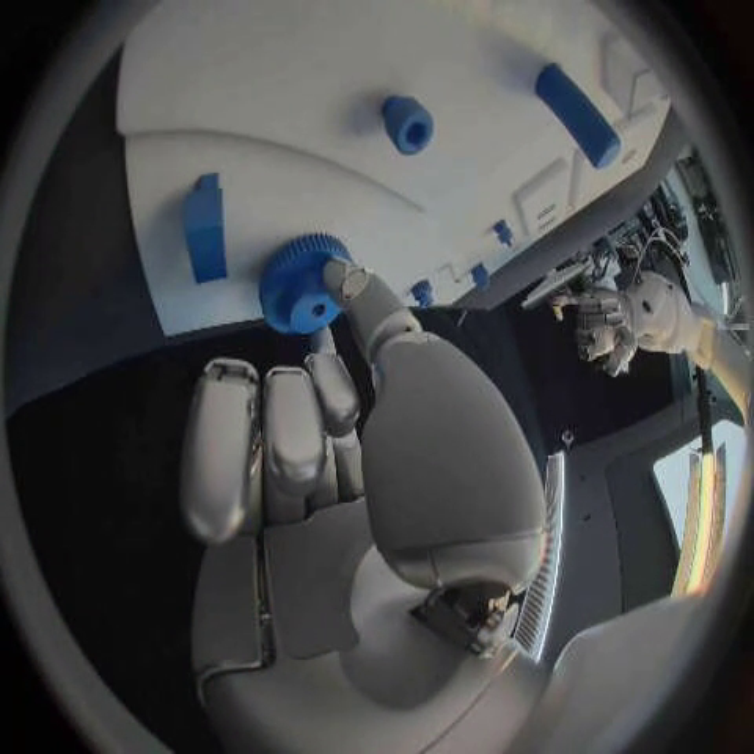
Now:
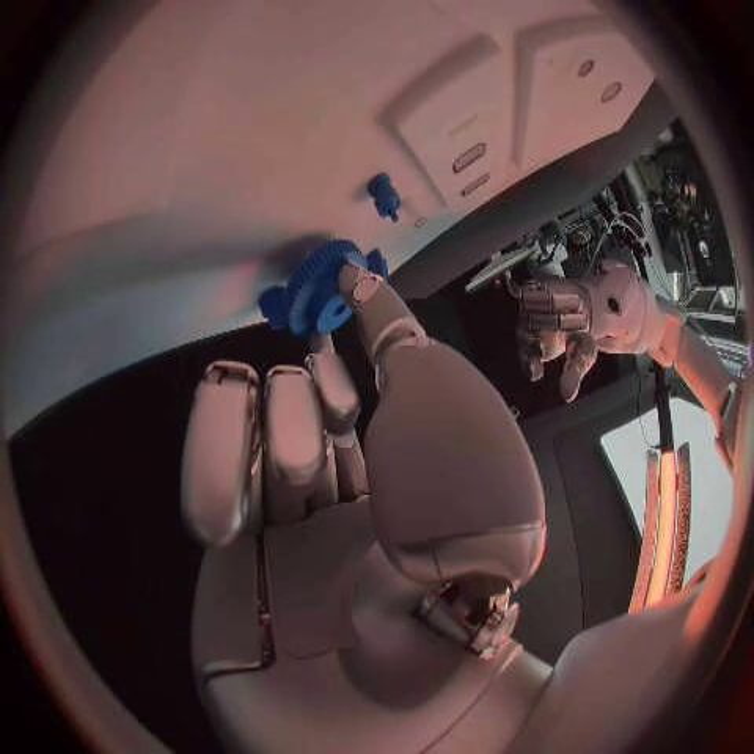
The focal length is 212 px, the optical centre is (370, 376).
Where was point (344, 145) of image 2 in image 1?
[492, 206]
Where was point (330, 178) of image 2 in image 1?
[480, 220]
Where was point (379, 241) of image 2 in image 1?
[483, 257]
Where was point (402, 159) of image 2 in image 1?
[511, 212]
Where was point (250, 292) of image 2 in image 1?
[412, 280]
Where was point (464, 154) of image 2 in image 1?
[541, 209]
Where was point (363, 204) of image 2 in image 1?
[486, 235]
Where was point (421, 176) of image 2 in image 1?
[516, 220]
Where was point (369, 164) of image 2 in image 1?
[497, 215]
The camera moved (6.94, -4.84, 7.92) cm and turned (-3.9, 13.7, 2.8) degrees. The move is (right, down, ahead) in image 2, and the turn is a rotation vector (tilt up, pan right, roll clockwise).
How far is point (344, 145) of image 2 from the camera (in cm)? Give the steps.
In image 1: (492, 206)
Lens distortion: too large to triangulate
Depth by eye: about 6.6 cm
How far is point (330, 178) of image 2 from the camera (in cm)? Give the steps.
In image 1: (480, 220)
Lens distortion: too large to triangulate
Depth by eye: about 8.0 cm
